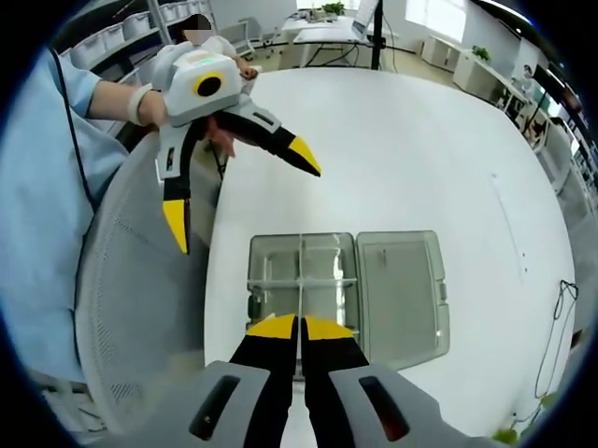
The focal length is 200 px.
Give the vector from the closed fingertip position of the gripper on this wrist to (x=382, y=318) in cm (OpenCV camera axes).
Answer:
(8.6, 3.7, 6.0)

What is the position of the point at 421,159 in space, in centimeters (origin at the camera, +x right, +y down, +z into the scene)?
(22.9, -13.0, 30.4)

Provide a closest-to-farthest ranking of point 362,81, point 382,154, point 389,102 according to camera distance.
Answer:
point 382,154 < point 389,102 < point 362,81

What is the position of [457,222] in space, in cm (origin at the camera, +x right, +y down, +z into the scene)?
(25.6, -0.9, 24.7)

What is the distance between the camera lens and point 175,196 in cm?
14.5

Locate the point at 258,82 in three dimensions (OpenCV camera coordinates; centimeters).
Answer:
(-12.8, -45.3, 48.3)

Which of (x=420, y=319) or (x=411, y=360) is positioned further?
(x=420, y=319)

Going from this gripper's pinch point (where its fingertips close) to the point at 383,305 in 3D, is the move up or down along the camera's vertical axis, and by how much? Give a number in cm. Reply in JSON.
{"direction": "down", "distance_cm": 2.3}

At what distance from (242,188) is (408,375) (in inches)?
14.54

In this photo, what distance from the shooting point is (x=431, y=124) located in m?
0.348

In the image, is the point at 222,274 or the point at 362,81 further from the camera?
the point at 362,81

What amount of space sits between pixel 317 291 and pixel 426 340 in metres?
0.151

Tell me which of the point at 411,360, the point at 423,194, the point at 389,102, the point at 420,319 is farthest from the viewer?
the point at 389,102

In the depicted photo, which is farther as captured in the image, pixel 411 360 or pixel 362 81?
pixel 362 81

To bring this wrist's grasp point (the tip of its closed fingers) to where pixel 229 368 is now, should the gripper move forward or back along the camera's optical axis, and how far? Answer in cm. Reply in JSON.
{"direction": "back", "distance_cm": 7.3}

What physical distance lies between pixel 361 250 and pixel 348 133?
0.794 feet

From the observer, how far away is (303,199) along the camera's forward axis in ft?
0.940

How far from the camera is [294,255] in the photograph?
25.2 centimetres

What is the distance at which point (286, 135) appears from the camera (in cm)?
19.4

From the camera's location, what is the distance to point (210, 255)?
0.263 meters

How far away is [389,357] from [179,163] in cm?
28.6

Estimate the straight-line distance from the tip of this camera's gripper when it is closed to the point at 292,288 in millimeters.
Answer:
110

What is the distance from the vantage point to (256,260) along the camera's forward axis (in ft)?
0.709

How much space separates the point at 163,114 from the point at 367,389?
270mm

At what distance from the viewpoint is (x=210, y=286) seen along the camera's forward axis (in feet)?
0.800

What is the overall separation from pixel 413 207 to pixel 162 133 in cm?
33.8

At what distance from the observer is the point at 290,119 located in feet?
1.222
